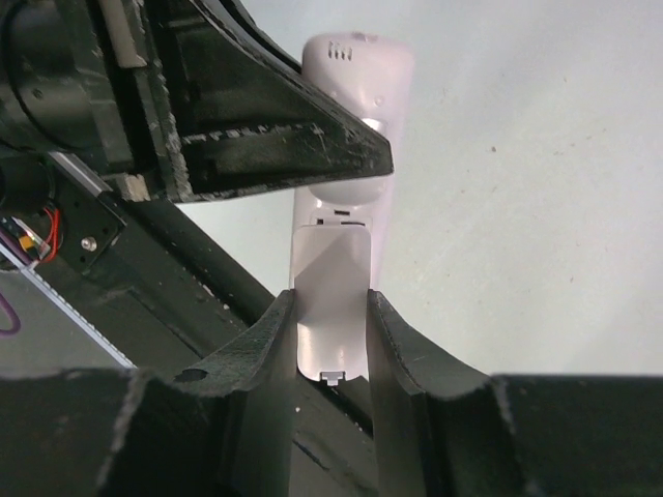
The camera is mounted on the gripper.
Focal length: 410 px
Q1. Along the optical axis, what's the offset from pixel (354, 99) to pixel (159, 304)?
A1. Roughly 26.1cm farther from the camera.

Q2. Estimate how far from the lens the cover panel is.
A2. It's roughly 15.1cm from the lens.

